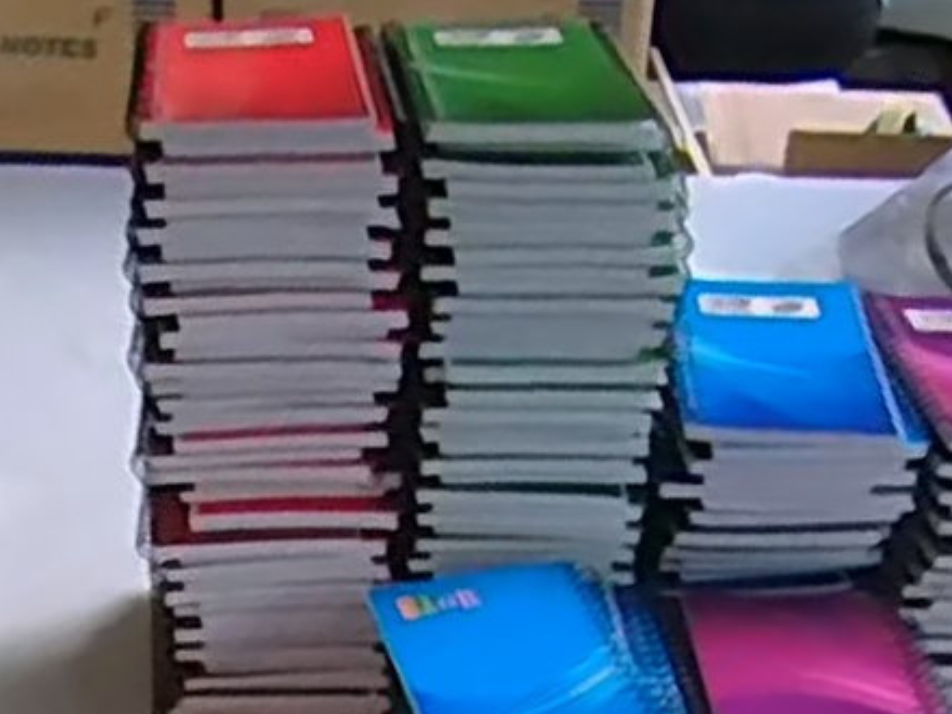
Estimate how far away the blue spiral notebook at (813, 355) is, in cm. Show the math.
Edge pixels: (677, 409), (921, 427)
True size ≈ 10.0 cm
Apparent size = √((921 − 677)² + (427 − 409)²) = 245 px
Focal length ≈ 1630 px
Depth = focal length × true size / apparent size = 1630 × 10.0 / 245 = 66.5 cm
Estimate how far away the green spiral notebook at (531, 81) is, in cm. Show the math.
Edge pixels: (405, 88), (646, 89)
True size ≈ 9.0 cm
Apparent size = √((646 − 405)² + (89 − 88)²) = 241 px
Depth = focal length × true size / apparent size = 1630 × 9.0 / 241 = 60.9 cm
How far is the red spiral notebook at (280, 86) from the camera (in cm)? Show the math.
Edge pixels: (135, 104), (385, 102)
True size ≈ 9.4 cm
Apparent size = √((385 − 135)² + (104 − 102)²) = 250 px
Depth = focal length × true size / apparent size = 1630 × 9.4 / 250 = 61.3 cm
